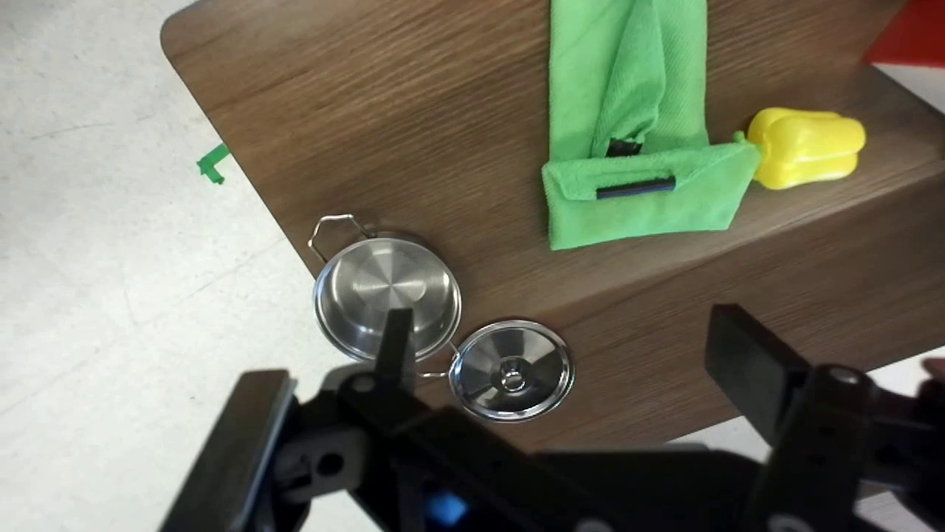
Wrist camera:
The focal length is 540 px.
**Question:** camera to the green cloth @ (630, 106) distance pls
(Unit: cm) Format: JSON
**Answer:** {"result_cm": 30.5}

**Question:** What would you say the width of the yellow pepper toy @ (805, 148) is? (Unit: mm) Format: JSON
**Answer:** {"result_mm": 56}

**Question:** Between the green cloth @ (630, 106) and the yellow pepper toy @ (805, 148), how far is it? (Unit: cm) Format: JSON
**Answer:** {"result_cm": 9.9}

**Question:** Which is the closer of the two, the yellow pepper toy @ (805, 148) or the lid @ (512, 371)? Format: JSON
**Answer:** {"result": "yellow pepper toy"}

